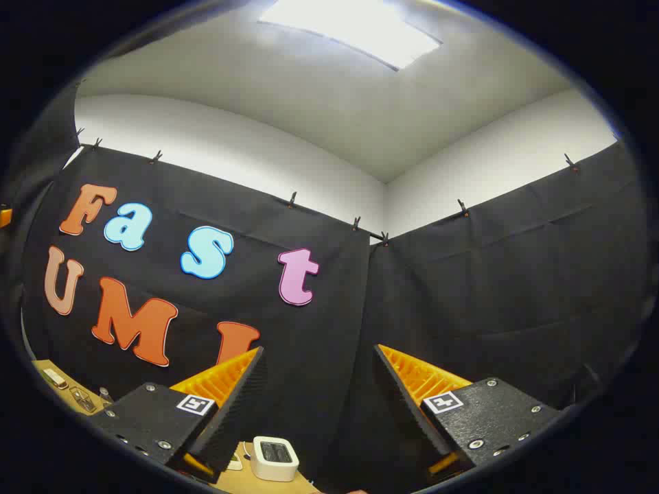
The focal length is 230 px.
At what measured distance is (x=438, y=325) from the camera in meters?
0.580

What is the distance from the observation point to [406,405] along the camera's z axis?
0.072 metres

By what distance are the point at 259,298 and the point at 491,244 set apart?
30.51 inches

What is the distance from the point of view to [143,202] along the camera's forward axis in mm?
595

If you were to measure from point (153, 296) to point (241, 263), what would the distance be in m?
0.347

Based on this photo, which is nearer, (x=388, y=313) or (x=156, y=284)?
(x=156, y=284)

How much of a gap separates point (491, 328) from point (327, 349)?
0.568m

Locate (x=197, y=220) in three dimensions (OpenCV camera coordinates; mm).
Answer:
(-464, -109, 662)

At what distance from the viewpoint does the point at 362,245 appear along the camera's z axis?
90.7 cm

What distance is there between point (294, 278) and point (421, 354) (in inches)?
20.71

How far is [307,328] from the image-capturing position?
2.372 feet

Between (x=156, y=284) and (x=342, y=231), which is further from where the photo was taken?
(x=342, y=231)

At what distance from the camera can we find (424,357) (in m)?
0.564

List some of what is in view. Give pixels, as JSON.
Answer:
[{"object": "table", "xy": [252, 484]}]

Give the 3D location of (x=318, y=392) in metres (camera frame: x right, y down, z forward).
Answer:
(-0.035, 0.629, 0.660)

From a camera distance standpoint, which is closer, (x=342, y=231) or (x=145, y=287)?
(x=145, y=287)

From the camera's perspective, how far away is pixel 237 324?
0.627 meters

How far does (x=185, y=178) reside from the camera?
0.699m
